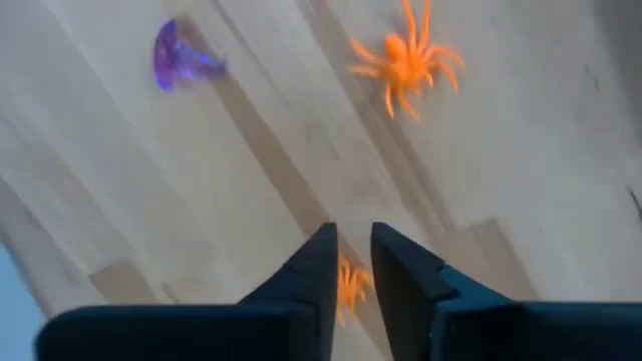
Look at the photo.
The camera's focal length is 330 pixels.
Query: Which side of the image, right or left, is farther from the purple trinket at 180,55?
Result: Right
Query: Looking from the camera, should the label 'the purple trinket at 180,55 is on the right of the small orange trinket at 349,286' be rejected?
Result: Yes
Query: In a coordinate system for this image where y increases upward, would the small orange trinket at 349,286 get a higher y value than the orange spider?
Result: No
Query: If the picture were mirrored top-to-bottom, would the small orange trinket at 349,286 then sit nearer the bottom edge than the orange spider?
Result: No
